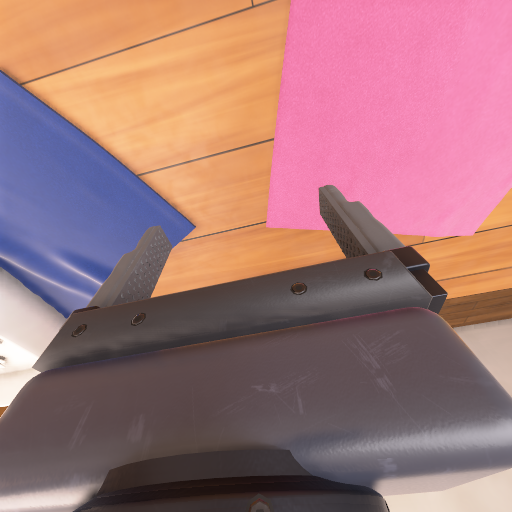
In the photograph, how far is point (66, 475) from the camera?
1.59 inches

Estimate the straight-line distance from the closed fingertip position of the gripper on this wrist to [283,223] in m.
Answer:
0.192

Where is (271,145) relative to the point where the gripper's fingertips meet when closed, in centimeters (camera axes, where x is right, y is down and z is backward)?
(3.1, -11.1, -11.5)

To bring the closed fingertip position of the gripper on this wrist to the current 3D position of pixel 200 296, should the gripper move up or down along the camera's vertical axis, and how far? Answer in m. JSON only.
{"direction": "down", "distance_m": 0.039}

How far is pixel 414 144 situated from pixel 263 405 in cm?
35.2

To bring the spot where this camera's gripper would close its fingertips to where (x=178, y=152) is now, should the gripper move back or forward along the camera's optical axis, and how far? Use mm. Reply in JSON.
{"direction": "forward", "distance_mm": 115}

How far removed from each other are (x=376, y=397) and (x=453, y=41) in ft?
1.139

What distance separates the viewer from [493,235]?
1.222ft

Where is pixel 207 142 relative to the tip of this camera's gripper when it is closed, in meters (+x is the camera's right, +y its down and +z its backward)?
(-0.048, -0.112, -0.110)

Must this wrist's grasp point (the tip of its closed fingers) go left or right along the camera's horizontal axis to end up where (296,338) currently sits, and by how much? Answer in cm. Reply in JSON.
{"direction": "right", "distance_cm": 2.1}

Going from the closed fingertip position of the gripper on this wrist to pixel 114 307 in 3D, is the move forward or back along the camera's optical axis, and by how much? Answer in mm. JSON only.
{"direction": "back", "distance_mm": 79}

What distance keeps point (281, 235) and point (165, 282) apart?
0.761 feet

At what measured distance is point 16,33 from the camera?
0.657ft

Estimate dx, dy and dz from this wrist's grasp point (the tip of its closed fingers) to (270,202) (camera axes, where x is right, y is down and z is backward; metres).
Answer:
(0.032, -0.051, -0.160)

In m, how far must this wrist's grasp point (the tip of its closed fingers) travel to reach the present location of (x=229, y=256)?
0.224

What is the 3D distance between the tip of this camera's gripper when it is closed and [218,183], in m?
0.164

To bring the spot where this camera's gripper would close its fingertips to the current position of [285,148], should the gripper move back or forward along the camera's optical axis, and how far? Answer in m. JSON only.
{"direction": "forward", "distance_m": 0.117}

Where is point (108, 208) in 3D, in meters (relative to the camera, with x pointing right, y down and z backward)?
(-0.208, -0.067, -0.305)

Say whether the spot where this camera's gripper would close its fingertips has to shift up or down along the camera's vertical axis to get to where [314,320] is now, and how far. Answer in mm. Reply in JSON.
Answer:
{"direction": "down", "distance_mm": 42}

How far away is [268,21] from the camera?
20.3 cm
